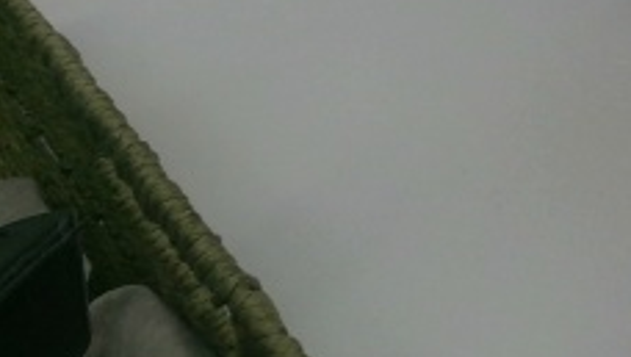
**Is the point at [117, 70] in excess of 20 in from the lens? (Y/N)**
N

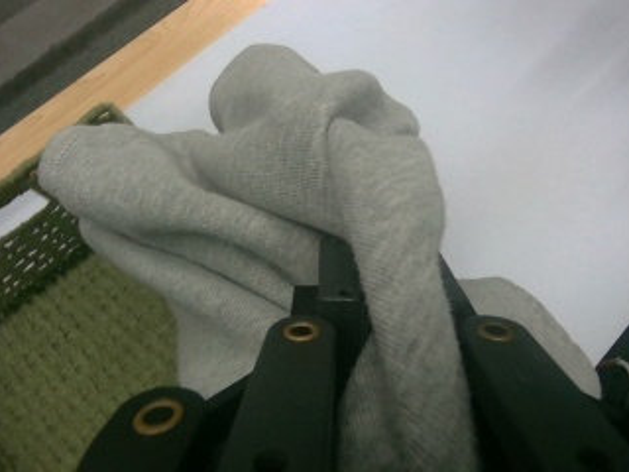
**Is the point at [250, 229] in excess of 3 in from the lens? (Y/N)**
Y

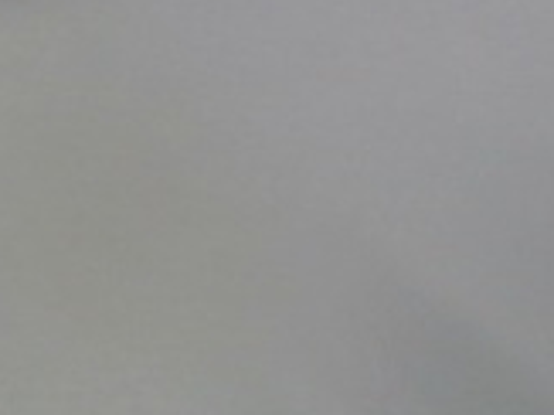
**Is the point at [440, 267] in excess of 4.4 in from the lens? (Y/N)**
Y

